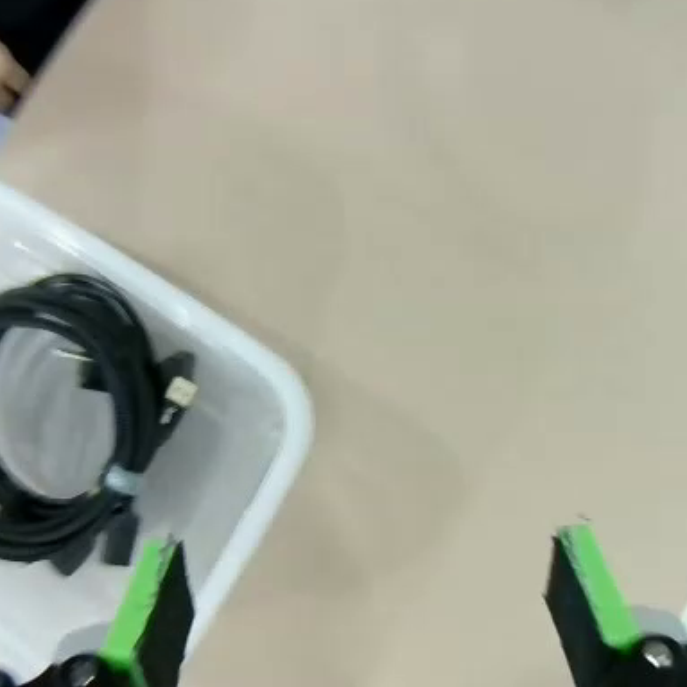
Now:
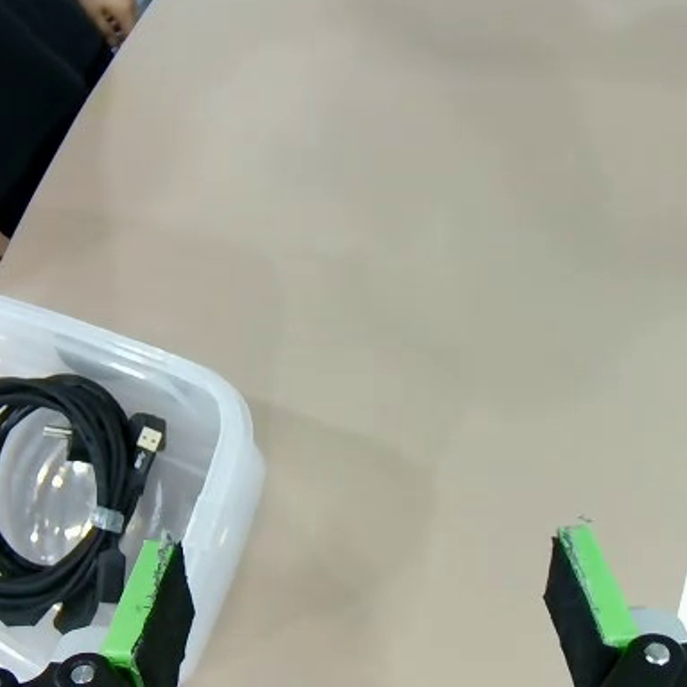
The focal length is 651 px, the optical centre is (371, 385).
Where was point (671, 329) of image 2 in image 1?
out of view
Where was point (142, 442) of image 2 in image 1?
[173, 394]
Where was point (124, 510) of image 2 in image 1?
[144, 468]
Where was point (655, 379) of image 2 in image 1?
out of view
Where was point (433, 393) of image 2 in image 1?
[490, 388]
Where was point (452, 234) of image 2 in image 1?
[549, 210]
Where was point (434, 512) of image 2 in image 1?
[464, 513]
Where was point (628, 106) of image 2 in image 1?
out of view
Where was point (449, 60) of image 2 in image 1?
out of view
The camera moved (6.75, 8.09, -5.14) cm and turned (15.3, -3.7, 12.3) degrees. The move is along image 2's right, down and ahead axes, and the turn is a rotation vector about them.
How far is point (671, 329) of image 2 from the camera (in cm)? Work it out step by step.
In image 1: out of view, so can't triangulate
Estimated depth ≈ 41.8 cm
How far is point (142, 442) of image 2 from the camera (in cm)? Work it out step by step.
In image 1: (173, 394)
Lens distortion: too large to triangulate
Estimated depth ≈ 37.7 cm
